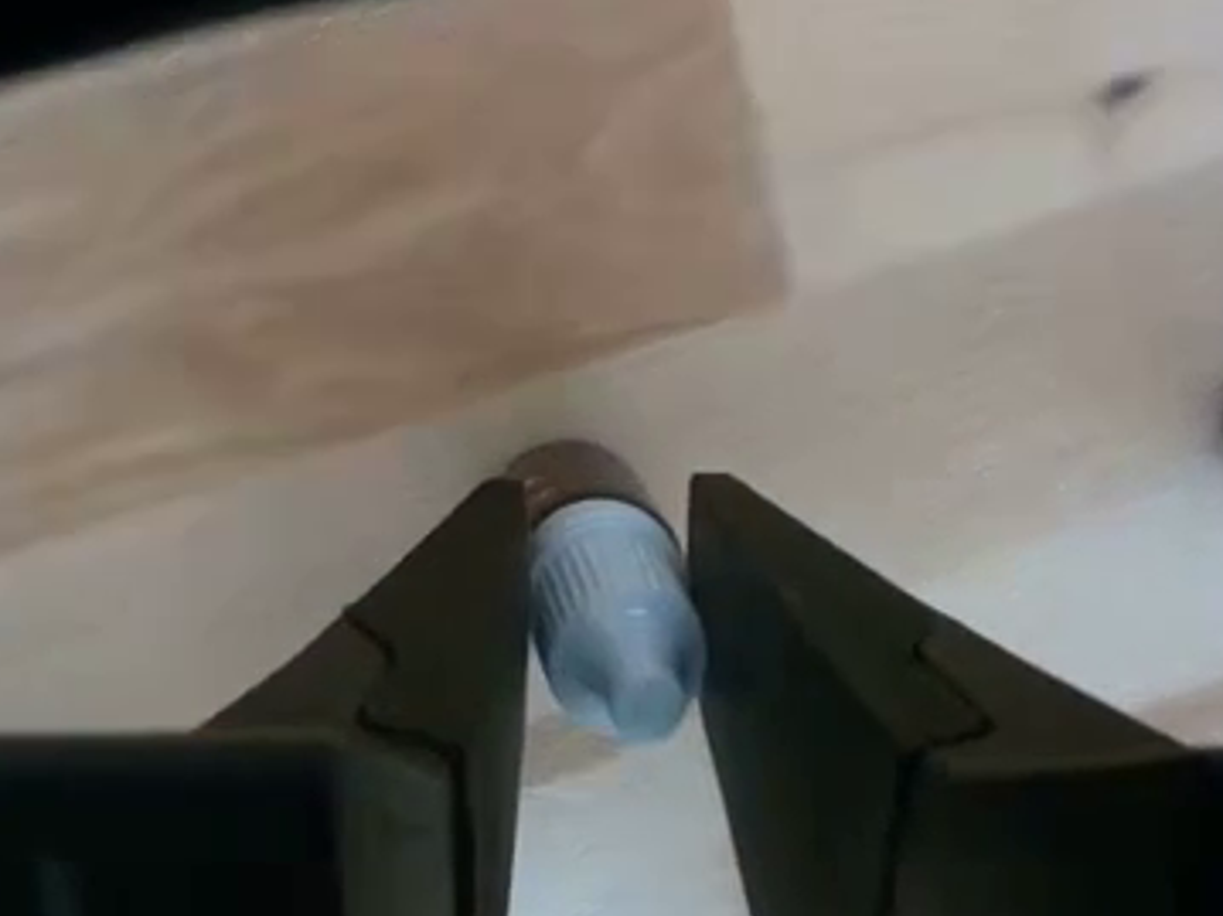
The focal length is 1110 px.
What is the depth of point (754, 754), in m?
0.081
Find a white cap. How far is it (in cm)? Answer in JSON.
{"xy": [621, 648], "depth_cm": 9.1}
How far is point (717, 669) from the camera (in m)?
0.089
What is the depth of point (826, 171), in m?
0.133
